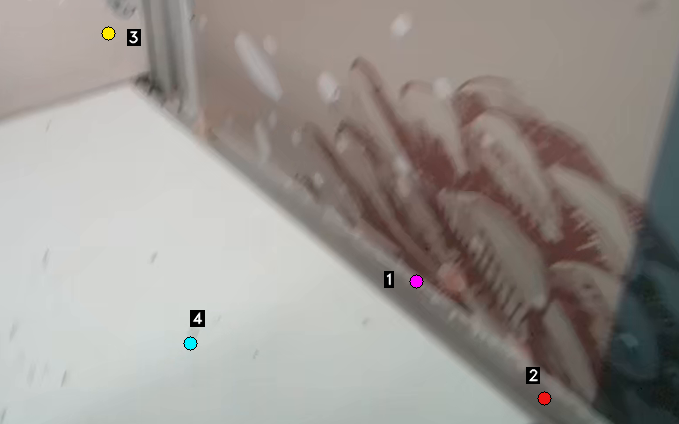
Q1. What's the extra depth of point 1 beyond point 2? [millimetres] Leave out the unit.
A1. 56

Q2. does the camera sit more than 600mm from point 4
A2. no

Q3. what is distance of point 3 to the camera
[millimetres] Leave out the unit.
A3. 530

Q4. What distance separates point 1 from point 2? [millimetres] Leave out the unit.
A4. 94

